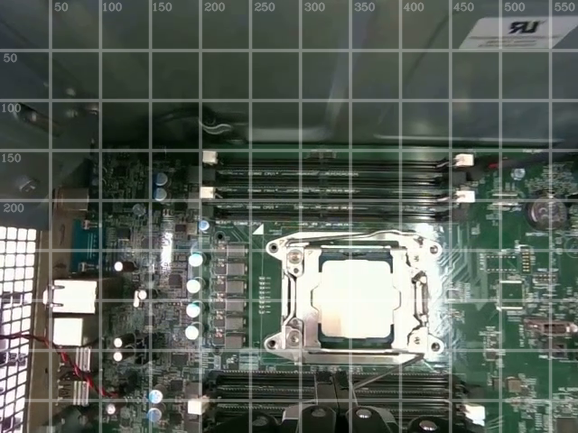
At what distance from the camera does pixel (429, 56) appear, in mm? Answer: 125 mm
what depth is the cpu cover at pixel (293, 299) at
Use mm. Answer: 204 mm
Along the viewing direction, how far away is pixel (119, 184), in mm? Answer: 216 mm
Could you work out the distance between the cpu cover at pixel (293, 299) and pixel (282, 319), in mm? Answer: 14 mm
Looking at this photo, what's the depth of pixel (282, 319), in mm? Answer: 203 mm
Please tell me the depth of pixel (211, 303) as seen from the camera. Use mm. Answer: 209 mm
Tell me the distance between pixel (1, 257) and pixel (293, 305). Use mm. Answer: 142 mm
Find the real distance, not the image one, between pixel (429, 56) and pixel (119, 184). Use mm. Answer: 182 mm
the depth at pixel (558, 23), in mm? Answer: 105 mm
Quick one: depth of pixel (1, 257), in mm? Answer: 156 mm
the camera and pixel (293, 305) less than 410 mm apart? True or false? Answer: True
